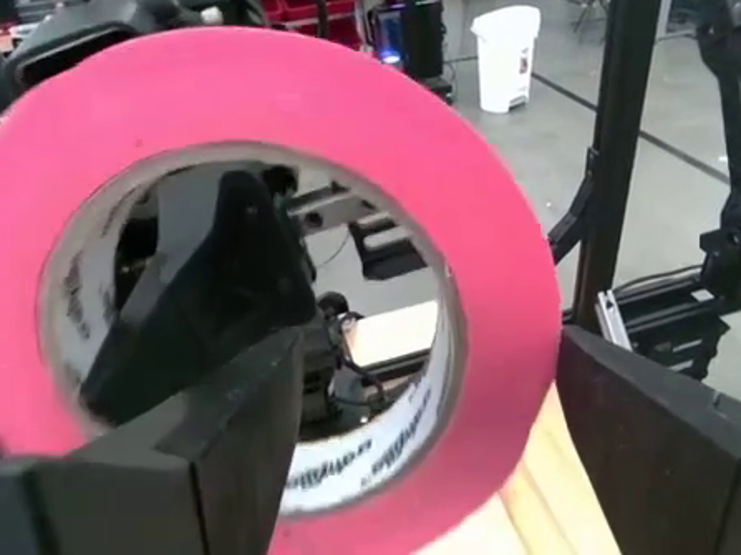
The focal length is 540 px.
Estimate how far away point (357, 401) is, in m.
0.642
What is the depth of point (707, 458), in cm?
6.4
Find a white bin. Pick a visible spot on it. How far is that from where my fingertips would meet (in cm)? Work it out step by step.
Where the fingertips would meet: pixel (435, 355), depth ≈ 11.0 cm
White bin: pixel (504, 27), depth ≈ 355.8 cm
Ahead = object depth - fingertip depth = 355.8 - 11.0 = 344.8 cm
Right of the fingertips ≈ 78.2 cm
Down from the fingertips ≈ -158.3 cm
Straight-line distance = sqrt(ahead^2 + right^2 + down^2) = sqrt(344.8^2 + 78.2^2 + (-158.3)^2) = 387.4 cm
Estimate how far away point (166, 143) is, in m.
0.089
